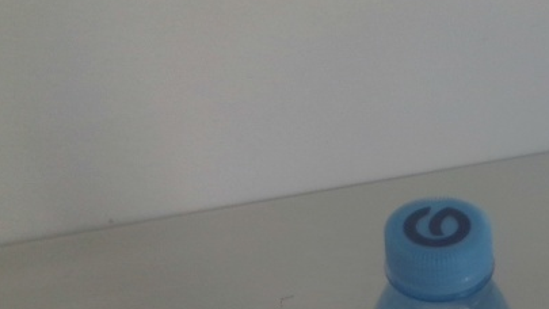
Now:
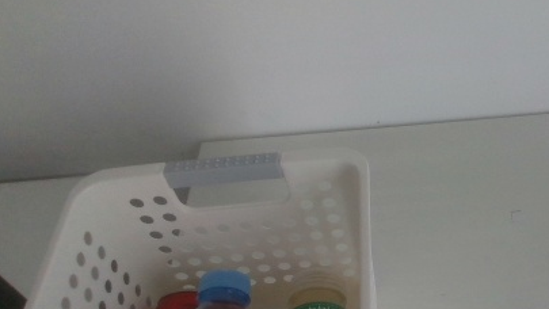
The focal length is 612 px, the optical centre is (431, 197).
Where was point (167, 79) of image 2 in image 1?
out of view
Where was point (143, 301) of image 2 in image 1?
out of view
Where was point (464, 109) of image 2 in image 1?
[236, 192]
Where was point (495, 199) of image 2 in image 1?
[267, 287]
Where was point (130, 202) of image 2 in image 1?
out of view
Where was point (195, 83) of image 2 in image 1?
out of view
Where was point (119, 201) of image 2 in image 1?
out of view
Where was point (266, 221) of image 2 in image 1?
out of view
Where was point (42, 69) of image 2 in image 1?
out of view
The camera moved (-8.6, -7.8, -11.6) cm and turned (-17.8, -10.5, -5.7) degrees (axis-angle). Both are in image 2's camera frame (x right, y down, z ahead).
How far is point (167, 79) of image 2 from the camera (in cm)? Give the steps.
Same point in image 1: out of view, so can't triangulate
Depth by eye ≈ 53.4 cm
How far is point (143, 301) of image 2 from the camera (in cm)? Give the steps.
Same point in image 1: out of view, so can't triangulate
Depth by eye ≈ 42.7 cm
